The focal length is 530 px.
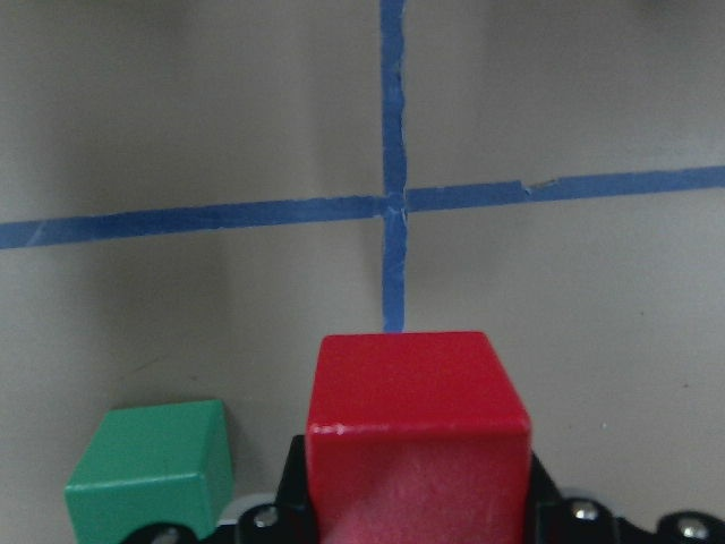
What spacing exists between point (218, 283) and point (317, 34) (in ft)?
0.342

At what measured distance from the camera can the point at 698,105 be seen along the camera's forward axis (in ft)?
0.729

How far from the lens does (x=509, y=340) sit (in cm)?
24.6

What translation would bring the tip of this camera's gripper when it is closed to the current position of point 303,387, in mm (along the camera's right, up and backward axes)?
(-41, 6, -78)

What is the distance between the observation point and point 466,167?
216 millimetres

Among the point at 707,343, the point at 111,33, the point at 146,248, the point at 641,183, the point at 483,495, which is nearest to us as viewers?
the point at 483,495

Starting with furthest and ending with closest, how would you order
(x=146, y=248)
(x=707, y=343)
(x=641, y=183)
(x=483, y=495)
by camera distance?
(x=707, y=343) → (x=641, y=183) → (x=146, y=248) → (x=483, y=495)

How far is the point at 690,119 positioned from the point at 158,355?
0.814 feet

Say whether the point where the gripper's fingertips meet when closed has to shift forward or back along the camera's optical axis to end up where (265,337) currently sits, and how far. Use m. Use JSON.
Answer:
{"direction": "forward", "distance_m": 0.067}

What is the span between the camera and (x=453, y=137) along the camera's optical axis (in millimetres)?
211

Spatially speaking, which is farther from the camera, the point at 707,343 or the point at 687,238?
the point at 707,343

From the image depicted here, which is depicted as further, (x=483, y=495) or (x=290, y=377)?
(x=290, y=377)

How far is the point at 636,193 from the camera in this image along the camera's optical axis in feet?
0.759

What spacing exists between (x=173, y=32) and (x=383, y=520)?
17.2cm

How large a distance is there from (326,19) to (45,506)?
24.3 cm

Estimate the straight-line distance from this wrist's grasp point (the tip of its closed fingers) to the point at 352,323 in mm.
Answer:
82

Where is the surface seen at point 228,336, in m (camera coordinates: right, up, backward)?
(-0.059, -0.026, -0.225)

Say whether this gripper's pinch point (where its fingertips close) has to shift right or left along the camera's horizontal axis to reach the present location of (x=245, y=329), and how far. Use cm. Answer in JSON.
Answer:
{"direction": "left", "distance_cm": 6.4}

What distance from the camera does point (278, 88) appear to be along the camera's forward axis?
196 millimetres

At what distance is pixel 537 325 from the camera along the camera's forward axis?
24.6cm

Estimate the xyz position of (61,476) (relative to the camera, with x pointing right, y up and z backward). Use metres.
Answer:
(-0.136, -0.091, -0.235)

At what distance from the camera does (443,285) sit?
9.13 inches

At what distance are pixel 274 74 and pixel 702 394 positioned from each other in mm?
264

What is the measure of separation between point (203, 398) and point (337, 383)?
0.124 m

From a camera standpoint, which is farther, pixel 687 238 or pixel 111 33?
pixel 687 238

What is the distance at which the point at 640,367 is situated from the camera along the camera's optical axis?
0.263 meters

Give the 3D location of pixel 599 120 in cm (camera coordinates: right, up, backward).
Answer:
(9.7, 6.4, -21.8)
